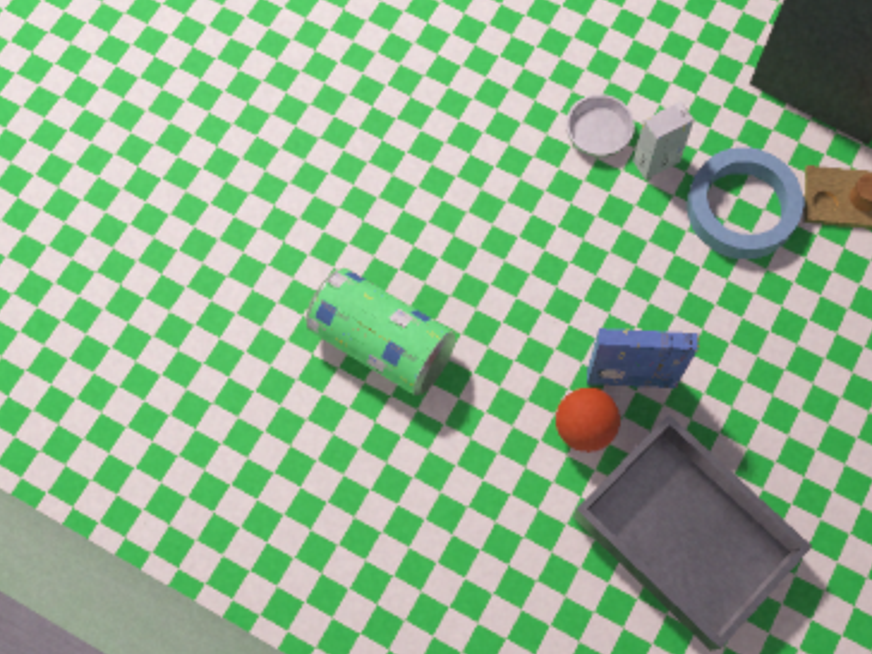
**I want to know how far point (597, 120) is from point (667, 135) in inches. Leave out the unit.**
4.2

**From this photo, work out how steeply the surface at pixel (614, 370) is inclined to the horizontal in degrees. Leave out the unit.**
90

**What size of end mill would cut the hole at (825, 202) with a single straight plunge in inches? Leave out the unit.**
1.0

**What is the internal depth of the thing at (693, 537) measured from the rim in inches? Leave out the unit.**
1.4

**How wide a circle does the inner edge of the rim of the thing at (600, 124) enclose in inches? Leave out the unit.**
2.4

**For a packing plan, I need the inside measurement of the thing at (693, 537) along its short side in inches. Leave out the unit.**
4.1

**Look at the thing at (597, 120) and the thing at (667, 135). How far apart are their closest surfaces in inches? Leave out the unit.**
0.5

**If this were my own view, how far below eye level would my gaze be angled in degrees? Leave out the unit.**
70

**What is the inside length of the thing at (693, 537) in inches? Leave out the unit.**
5.9

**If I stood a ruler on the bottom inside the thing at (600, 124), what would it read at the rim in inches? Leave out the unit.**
0.5

